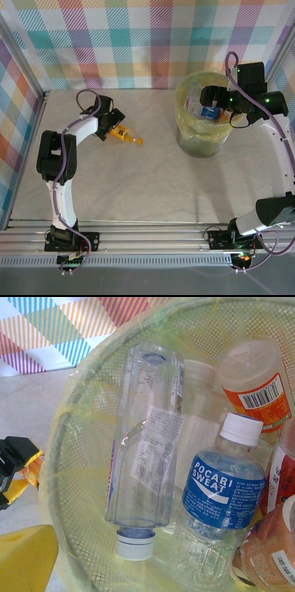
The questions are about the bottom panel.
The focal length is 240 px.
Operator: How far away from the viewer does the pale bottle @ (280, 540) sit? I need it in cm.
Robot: 13.5 cm from the camera.
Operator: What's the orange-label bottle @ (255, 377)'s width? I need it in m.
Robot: 0.055 m
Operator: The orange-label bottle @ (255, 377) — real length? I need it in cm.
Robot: I'd guess 10.1 cm.
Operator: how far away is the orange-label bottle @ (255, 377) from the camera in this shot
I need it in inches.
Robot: Looks like 8.1 in.
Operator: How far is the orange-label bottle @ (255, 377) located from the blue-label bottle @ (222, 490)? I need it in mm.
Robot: Roughly 101 mm in a straight line.
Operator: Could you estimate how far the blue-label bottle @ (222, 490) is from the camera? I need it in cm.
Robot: The depth is 18.6 cm.
